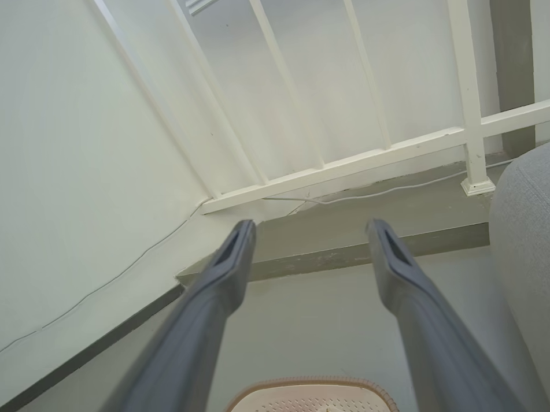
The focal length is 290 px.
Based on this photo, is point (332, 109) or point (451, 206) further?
point (332, 109)

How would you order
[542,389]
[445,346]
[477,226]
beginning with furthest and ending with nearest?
[477,226] → [542,389] → [445,346]

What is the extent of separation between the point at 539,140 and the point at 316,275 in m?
0.778

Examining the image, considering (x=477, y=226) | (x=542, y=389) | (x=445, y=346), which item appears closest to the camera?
(x=445, y=346)

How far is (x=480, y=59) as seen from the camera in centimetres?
75.7

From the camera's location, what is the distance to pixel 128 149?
0.889m

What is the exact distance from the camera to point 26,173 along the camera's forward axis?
0.796 m

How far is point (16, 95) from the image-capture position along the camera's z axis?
0.746 metres

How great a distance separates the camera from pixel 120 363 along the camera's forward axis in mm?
892

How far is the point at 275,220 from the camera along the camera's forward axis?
107.9 centimetres

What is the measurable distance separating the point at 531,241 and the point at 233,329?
71.6 cm

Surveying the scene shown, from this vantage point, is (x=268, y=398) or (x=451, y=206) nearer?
(x=268, y=398)

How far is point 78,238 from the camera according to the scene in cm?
89.0

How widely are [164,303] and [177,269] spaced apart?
13.1cm

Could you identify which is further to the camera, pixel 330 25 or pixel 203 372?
pixel 330 25

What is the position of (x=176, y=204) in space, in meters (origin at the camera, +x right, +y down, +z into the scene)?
(-0.328, -0.003, 0.987)

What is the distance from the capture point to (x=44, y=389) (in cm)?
94.4

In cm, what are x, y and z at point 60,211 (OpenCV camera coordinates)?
(-61.3, 1.7, 85.3)

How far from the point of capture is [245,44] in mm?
923

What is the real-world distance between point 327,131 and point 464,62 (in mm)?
484

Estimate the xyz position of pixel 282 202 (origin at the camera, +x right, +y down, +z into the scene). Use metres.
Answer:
(0.033, -0.012, 1.085)

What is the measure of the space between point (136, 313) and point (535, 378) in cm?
109.3

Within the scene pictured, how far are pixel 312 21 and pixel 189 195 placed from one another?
2.218ft
